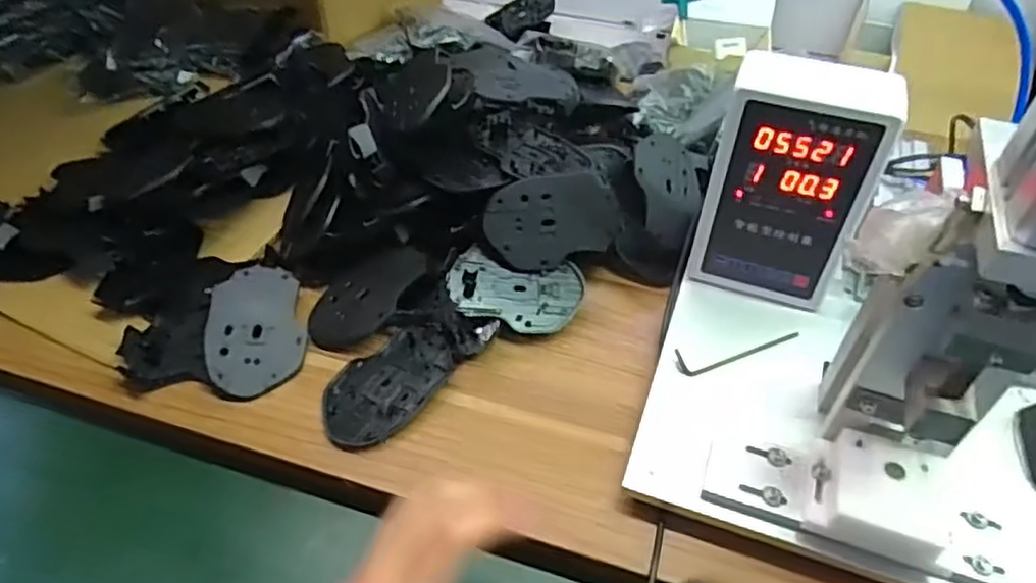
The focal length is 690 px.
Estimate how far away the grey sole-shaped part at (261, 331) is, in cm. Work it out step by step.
Endpoints: (255, 264), (255, 397)
Physical size ≈ 10.6 cm
Size in the image = 397 - 264 = 133 px
Distance = focal length · physical size / size in the image = 690 · 10.6 / 133 = 55.0 cm
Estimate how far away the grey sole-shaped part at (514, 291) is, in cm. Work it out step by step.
Endpoints: (445, 280), (581, 303)
Physical size ≈ 11.2 cm
Size in the image = √((581 - 445)² + (303 - 280)²) = 138 px
Distance = focal length · physical size / size in the image = 690 · 11.2 / 138 = 56.0 cm
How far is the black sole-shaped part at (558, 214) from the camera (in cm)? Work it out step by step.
Endpoints: (482, 221), (619, 221)
Physical size ≈ 11.5 cm
Size in the image = 619 - 482 = 137 px
Distance = focal length · physical size / size in the image = 690 · 11.5 / 137 = 57.9 cm
